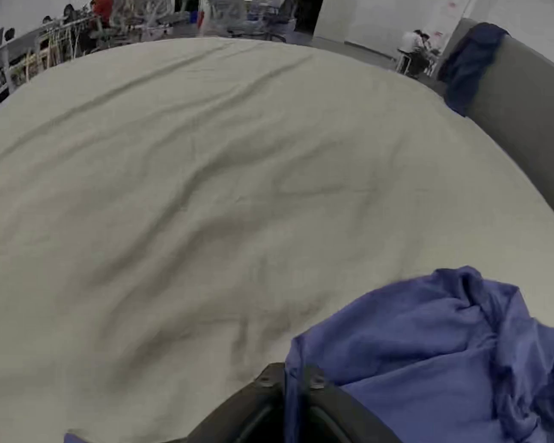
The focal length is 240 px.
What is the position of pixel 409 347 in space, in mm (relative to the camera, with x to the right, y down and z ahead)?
(96, 90, 143)

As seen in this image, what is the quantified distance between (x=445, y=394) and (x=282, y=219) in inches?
7.96

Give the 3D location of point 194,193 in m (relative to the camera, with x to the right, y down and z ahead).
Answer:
(-0.076, -0.027, 0.218)

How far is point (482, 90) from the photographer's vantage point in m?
0.747

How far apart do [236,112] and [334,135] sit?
0.472 feet

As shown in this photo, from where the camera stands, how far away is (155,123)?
28.8 centimetres

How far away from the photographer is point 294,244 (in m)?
0.201

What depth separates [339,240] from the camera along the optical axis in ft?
0.694

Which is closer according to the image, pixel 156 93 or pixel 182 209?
pixel 182 209

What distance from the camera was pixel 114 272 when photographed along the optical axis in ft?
0.512

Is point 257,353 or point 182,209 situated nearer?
point 257,353

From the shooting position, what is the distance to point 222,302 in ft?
0.520

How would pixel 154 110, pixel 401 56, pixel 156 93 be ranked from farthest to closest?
1. pixel 401 56
2. pixel 156 93
3. pixel 154 110

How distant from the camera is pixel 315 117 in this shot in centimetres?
36.2

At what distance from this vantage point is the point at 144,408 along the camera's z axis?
4.07 inches

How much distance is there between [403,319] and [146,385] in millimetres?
186

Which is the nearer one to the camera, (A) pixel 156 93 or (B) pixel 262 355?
(B) pixel 262 355

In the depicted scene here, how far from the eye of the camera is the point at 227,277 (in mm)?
172

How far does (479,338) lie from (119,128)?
475 millimetres

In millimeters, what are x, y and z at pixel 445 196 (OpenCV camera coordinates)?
(246, -45, 305)

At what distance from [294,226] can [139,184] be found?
15.5 centimetres

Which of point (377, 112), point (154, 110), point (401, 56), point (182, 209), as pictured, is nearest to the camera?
point (182, 209)

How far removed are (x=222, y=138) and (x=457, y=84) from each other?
1126mm
